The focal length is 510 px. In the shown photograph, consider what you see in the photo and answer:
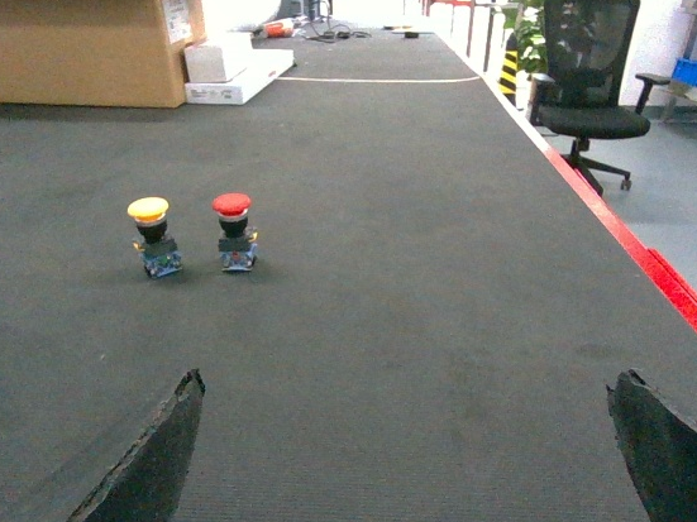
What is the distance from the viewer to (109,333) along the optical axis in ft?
1.514

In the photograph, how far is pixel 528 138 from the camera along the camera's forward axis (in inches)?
38.81

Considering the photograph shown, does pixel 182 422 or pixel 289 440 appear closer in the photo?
pixel 182 422

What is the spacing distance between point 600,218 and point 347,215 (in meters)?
0.345

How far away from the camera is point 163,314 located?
48.6 cm

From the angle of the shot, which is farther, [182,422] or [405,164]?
[405,164]

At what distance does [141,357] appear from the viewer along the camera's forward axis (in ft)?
1.423

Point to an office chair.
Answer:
(583,70)

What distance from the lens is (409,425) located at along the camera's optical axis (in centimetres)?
36.9

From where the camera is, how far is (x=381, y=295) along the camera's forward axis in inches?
20.28

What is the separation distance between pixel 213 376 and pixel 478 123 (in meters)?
0.852

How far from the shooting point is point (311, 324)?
0.471 m

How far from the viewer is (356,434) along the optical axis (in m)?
0.362

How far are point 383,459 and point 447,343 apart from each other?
0.136 metres

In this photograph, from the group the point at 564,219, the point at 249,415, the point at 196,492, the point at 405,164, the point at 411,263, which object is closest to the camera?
the point at 196,492

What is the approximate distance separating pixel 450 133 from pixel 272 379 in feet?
2.434

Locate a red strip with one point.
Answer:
(691, 311)

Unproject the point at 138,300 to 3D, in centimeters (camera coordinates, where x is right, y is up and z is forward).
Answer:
(-20.7, -3.9, 50.5)

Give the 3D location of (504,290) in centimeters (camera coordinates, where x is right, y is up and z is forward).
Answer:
(16.2, -3.0, 52.5)
